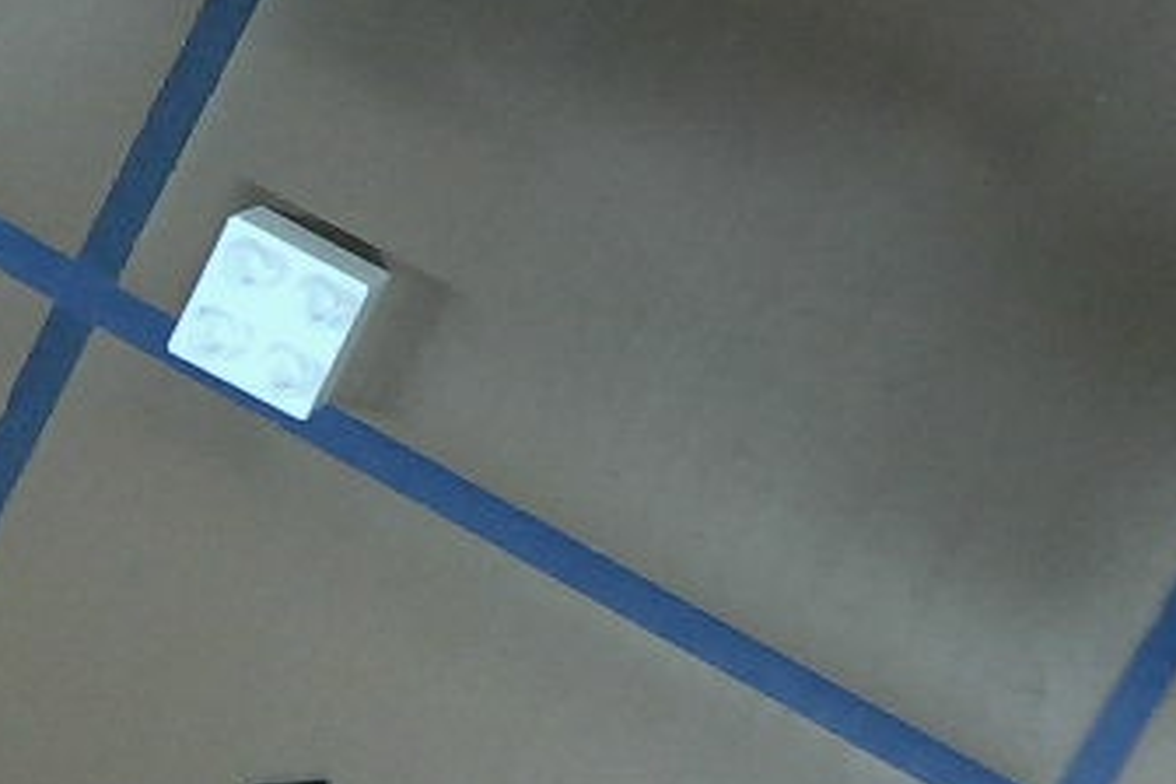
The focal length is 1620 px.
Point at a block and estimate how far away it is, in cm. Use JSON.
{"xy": [278, 302], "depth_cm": 33.7}
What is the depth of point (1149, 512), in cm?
35.0
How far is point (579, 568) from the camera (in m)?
0.357
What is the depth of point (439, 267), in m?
0.351
